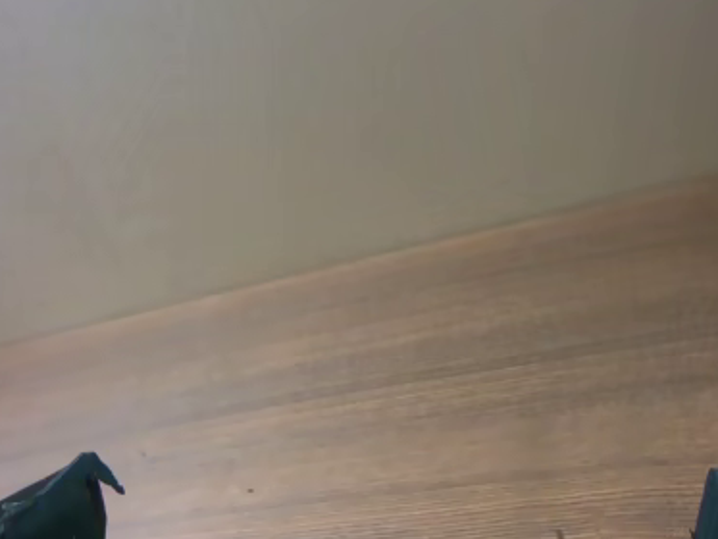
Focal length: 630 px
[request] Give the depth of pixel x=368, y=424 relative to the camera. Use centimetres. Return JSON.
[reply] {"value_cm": 41.9}
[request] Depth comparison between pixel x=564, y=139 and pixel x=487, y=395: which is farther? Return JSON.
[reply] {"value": "pixel x=564, y=139"}
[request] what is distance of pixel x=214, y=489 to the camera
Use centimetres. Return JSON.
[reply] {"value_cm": 41.8}
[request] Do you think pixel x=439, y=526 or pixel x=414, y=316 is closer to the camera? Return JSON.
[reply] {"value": "pixel x=439, y=526"}
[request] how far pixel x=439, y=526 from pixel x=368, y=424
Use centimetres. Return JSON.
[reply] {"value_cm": 10.8}
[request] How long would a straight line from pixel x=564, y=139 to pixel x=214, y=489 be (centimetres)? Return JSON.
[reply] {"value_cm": 42.1}
